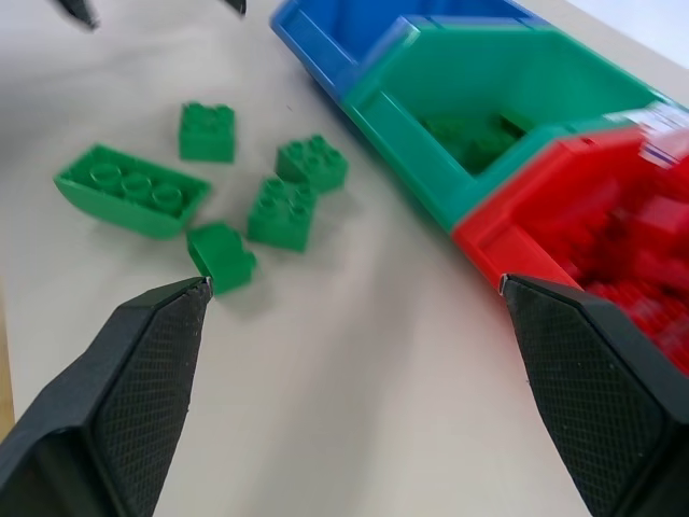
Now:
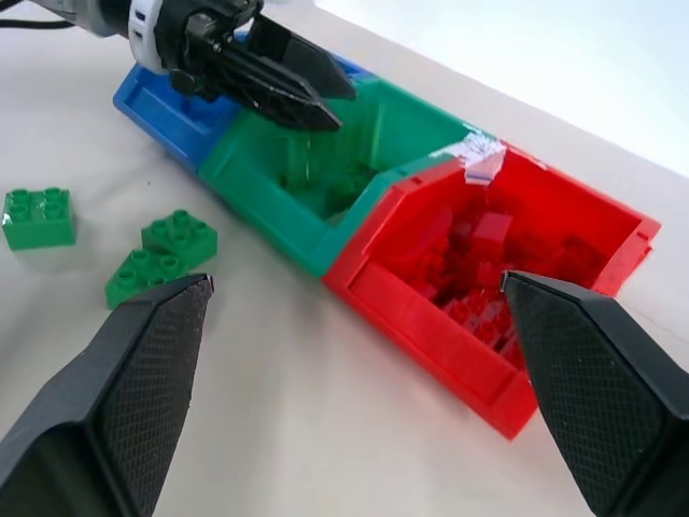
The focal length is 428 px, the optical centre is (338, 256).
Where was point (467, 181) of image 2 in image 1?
[642, 155]
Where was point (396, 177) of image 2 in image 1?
[562, 132]
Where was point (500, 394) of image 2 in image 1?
hidden
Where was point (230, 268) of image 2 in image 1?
[356, 204]
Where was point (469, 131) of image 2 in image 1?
[656, 99]
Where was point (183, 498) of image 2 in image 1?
[280, 408]
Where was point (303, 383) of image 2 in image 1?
[411, 332]
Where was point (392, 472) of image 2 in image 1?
[491, 446]
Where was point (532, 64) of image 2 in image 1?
out of view
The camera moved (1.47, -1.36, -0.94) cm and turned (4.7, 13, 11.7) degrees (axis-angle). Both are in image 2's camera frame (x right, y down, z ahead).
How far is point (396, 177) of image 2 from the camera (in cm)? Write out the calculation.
In image 1: (562, 132)
Lens distortion: small
Without the rotation = (562, 132) rotated by (-4.7, -13, -11.7) degrees = (424, 148)
Shift in y = 148 - 177 = -29 px
Pixels from centre = 148 - 256 = -108 px
Depth = (focal length * move down - pixels from centre * move ahead) / shift = (428 * (-1.36) - (-108) * (-0.94)) / (-29) = (-582.08 - 101.52) / (-29) = -683.6 / (-29) = 23.6 cm
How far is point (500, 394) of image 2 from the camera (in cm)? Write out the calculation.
In image 1: hidden, so can't triangulate
Depth by eye ≈ 19.1 cm
